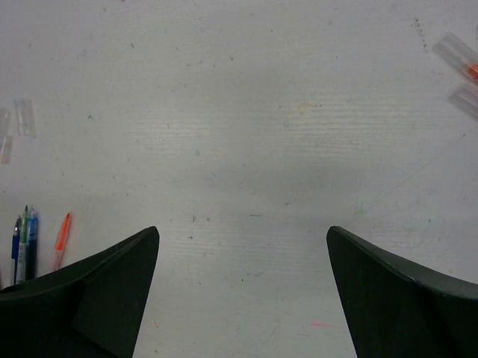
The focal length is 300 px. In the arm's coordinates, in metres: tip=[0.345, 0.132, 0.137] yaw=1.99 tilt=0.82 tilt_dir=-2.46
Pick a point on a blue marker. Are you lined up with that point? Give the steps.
Blue marker: at (32, 229)
Spot straight below the gripper: (281, 191)
Error right in the image ~ -0.295 m
Error up in the image ~ -0.053 m
Image right, in the arm's axes = (cos(yaw), sin(yaw)) = (cos(1.99), sin(1.99)) = (-0.407, 0.913)
Image up, in the arm's axes = (-sin(yaw), cos(yaw)) = (-0.913, -0.407)
Move = error right * image right + error up * image up = -0.295 * (-0.407, 0.913) + (-0.053) * (-0.913, -0.407) = (0.168, -0.248) m
New position = tip + move = (0.345, 0.132) + (0.168, -0.248) = (0.513, -0.116) m
Distance to move = sqrt(0.168**2 + (-0.248)**2) = 0.300 m
Lined up (within 0.02 m)? 0.300 >= 0.02, so no
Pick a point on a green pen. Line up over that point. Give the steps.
Green pen: at (22, 246)
Spot straight below the gripper: (281, 191)
Error right in the image ~ -0.308 m
Error up in the image ~ -0.075 m
Image right, in the arm's axes = (cos(yaw), sin(yaw)) = (cos(1.99), sin(1.99)) = (-0.407, 0.913)
Image up, in the arm's axes = (-sin(yaw), cos(yaw)) = (-0.913, -0.407)
Move = error right * image right + error up * image up = -0.308 * (-0.407, 0.913) + (-0.075) * (-0.913, -0.407) = (0.194, -0.251) m
New position = tip + move = (0.345, 0.132) + (0.194, -0.251) = (0.539, -0.119) m
Distance to move = sqrt(0.194**2 + (-0.251)**2) = 0.317 m
Lined up before moving (within 0.02 m)? 0.317 >= 0.02, so no
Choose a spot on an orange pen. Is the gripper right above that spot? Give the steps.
Orange pen: at (62, 239)
Spot straight below the gripper: (281, 191)
Error right in the image ~ -0.255 m
Error up in the image ~ -0.064 m
Image right, in the arm's axes = (cos(yaw), sin(yaw)) = (cos(1.99), sin(1.99)) = (-0.407, 0.913)
Image up, in the arm's axes = (-sin(yaw), cos(yaw)) = (-0.913, -0.407)
Move = error right * image right + error up * image up = -0.255 * (-0.407, 0.913) + (-0.064) * (-0.913, -0.407) = (0.162, -0.207) m
New position = tip + move = (0.345, 0.132) + (0.162, -0.207) = (0.507, -0.075) m
Distance to move = sqrt(0.162**2 + (-0.207)**2) = 0.263 m
Lined up (within 0.02 m)? 0.263 >= 0.02, so no
